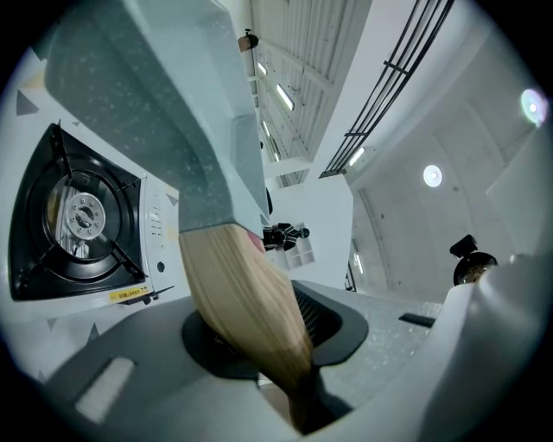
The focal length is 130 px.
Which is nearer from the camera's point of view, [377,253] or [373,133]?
[373,133]

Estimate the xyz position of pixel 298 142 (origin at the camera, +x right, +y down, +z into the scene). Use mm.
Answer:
(668, -2164, 3343)

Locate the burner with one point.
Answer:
(82,216)

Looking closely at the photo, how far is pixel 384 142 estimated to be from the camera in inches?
109.36

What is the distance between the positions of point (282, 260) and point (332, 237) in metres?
1.480

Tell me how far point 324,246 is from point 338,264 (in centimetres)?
65.9

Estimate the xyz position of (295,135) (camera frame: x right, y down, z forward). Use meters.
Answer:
(0.586, -2.397, 3.390)

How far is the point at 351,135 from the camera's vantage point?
2211 mm

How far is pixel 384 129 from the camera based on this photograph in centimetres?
227.5

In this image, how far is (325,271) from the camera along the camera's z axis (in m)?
3.185

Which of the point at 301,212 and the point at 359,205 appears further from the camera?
the point at 359,205

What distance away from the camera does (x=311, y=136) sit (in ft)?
9.003

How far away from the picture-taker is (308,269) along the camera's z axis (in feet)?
10.290

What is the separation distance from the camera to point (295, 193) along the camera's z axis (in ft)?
11.642

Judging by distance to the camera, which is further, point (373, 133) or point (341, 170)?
point (341, 170)

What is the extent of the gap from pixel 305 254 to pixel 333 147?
7.964 ft

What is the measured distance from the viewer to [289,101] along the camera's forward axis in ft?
7.704

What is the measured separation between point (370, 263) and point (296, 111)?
7810mm
